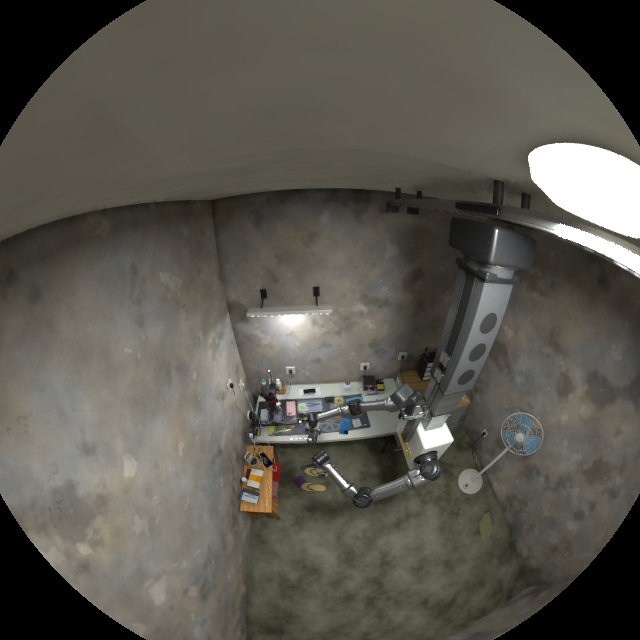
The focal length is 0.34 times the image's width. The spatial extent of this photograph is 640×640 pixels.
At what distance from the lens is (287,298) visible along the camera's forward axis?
165.1cm

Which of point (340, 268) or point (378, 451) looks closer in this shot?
point (340, 268)

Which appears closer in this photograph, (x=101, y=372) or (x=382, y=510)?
(x=101, y=372)

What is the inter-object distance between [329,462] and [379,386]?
1.135m

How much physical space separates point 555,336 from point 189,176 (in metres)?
2.341

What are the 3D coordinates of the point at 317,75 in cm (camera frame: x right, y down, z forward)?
(-0.2, -21.8, 10.7)

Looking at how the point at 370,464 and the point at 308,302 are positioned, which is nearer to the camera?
the point at 308,302

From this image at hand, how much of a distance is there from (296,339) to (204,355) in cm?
80.7

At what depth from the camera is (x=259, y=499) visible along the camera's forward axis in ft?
4.175

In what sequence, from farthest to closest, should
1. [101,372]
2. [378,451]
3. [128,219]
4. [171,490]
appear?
[378,451]
[171,490]
[128,219]
[101,372]

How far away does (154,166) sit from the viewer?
266 millimetres

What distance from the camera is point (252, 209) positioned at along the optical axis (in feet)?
4.303

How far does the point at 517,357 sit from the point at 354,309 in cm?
165.3

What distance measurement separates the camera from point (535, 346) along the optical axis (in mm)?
1223

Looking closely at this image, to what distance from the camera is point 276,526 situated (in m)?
1.355

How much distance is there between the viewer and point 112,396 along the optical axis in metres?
0.465

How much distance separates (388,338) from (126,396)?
1.878 m

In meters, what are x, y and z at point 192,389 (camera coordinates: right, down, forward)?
(-0.705, 0.384, 1.030)

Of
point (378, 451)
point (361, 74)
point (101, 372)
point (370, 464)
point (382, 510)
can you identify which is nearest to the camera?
point (361, 74)

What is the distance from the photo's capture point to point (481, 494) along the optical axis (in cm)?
134.4

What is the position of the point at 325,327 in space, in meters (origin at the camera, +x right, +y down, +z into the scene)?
(0.045, 0.061, 1.794)

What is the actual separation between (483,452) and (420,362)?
144.4 centimetres

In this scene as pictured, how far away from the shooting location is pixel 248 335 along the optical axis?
5.894ft
